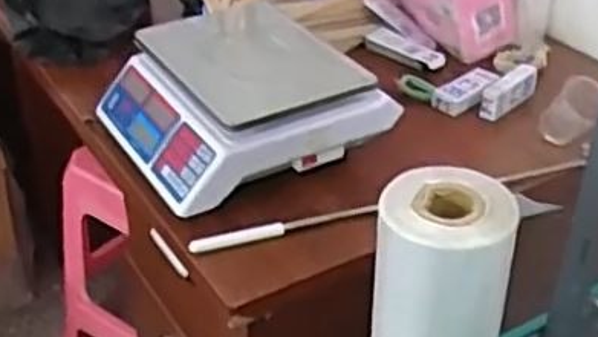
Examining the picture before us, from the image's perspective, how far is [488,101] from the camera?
1.187m

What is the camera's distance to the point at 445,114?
1.191 meters

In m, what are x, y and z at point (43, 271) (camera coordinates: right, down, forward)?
(-0.577, 0.233, 2.018)

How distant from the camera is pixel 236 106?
99.3 cm

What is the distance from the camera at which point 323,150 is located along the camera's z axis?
1046 mm

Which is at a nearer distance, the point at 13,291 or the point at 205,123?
the point at 205,123

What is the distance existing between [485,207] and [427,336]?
0.101 meters

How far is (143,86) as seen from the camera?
1.130m

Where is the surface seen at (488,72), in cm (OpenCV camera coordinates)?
(25.7, -12.9, 124.4)

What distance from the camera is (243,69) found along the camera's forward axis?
3.471 feet

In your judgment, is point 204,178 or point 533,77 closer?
point 204,178

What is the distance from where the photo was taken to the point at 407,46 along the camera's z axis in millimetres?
1318

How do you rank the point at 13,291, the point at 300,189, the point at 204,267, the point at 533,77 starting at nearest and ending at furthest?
the point at 204,267 → the point at 300,189 → the point at 533,77 → the point at 13,291

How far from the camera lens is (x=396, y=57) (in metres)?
1.334

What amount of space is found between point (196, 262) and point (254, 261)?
0.063 m

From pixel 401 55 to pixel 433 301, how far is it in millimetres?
767

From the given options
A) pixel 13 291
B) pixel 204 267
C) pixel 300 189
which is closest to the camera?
pixel 204 267

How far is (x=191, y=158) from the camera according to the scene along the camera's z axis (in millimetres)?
1015

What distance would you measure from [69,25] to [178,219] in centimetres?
49.2

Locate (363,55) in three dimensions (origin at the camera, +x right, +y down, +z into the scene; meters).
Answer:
(0.095, -0.166, 1.352)

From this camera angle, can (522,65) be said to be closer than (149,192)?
No

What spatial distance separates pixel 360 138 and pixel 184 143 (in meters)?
0.205

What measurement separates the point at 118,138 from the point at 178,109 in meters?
0.109
